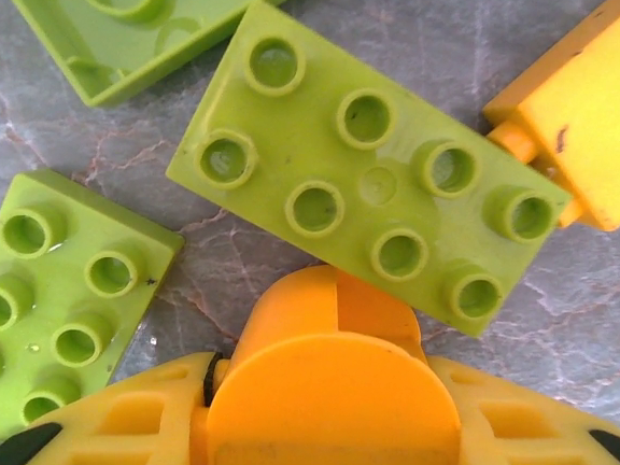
Measured from the camera, point (454, 14) is eight centimetres away.
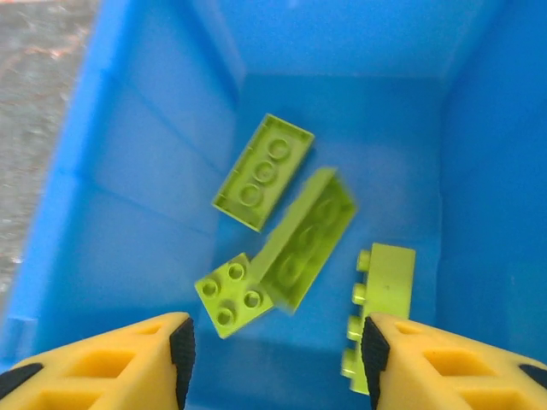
Measured from the camera, point (13, 166) is twenty-four centimetres away.
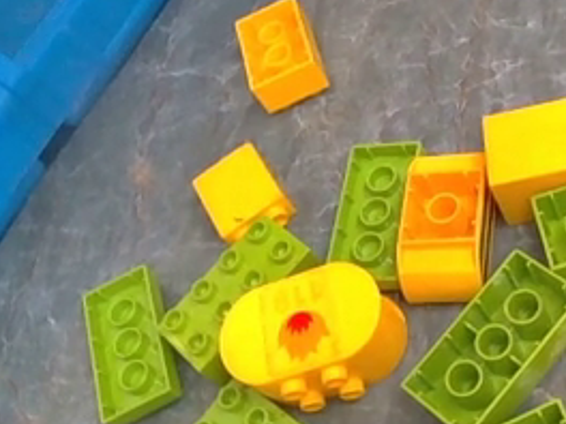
Measured from the camera, point (159, 155) is forty-three centimetres away.
